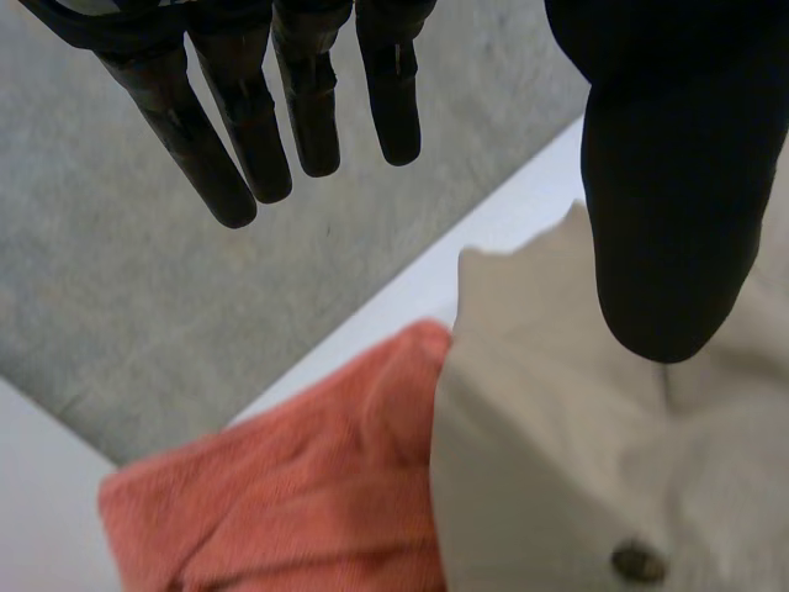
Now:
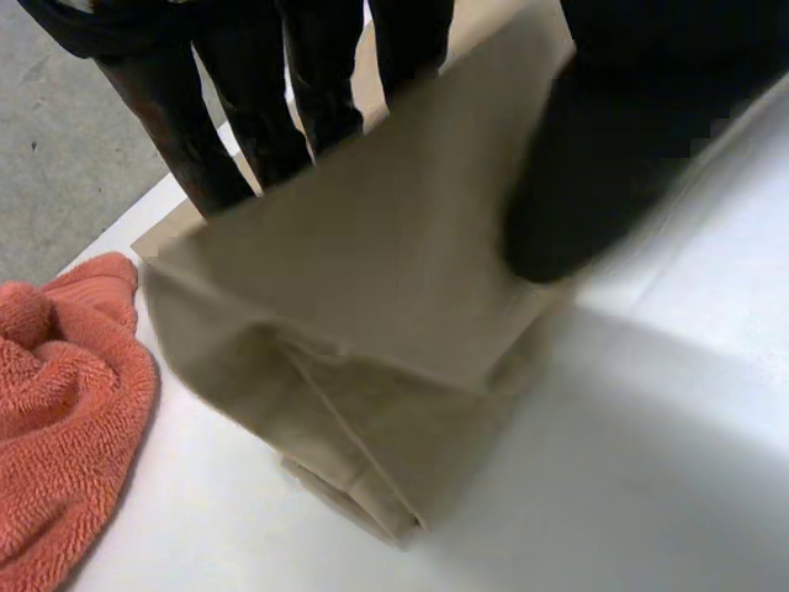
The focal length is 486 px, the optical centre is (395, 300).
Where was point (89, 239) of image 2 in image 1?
[352, 310]
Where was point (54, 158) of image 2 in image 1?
[340, 242]
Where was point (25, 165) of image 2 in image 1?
[319, 248]
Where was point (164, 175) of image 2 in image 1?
[415, 258]
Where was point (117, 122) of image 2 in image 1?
[388, 214]
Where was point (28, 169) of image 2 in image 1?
[321, 251]
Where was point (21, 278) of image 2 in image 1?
[299, 339]
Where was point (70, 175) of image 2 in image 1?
[348, 256]
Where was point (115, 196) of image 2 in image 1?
[376, 275]
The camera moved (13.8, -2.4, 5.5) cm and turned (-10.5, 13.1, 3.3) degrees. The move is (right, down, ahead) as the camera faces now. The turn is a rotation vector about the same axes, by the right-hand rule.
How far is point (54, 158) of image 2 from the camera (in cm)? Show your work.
In image 1: (340, 242)
Lens distortion: small
Corrected for the turn = (340, 242) rotated by (10.5, -13.1, -3.3) degrees = (211, 149)
Disparity in x = 211 − 54 = 157 px
Pixels from centre = 211 − 395 = -184 px
Depth = (focal length × move right − pixels from centre × move ahead) ÷ disparity = (486 × 13.8 − (-184) × 5.5) ÷ 157 = (6706.8 − (-1012)) ÷ 157 = 7718.8 ÷ 157 = 49.2 cm
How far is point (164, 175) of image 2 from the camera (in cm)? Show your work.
In image 1: (415, 258)
Lens distortion: small
Corrected for the turn = (415, 258) rotated by (10.5, -13.1, -3.3) degrees = (296, 166)
Disparity in x = 296 − 164 = 132 px
Pixels from centre = 296 − 395 = -99 px
Depth = (focal length × move right − pixels from centre × move ahead) ÷ disparity = (486 × 13.8 − (-99) × 5.5) ÷ 132 = (6706.8 − (-544.5)) ÷ 132 = 7251.3 ÷ 132 = 54.9 cm
